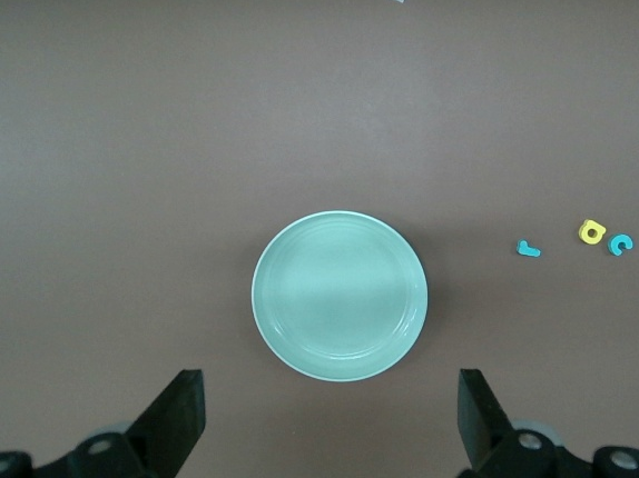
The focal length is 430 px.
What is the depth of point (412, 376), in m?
0.516
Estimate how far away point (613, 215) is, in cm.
49.0
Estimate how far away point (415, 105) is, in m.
0.480
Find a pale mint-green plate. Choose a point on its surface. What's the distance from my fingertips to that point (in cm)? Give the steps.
Where the fingertips would meet: pixel (332, 378), depth ~ 16.4 cm
Pale mint-green plate: pixel (340, 291), depth ~ 50.2 cm
Ahead = object depth - fingertip depth = 50.2 - 16.4 = 33.8 cm
Right of the fingertips ~ -1.2 cm
Down from the fingertips ~ 2.6 cm
Total distance = sqrt(ahead**2 + right**2 + down**2) = sqrt(33.8**2 + (-1.2)**2 + 2.6**2) = 33.9 cm
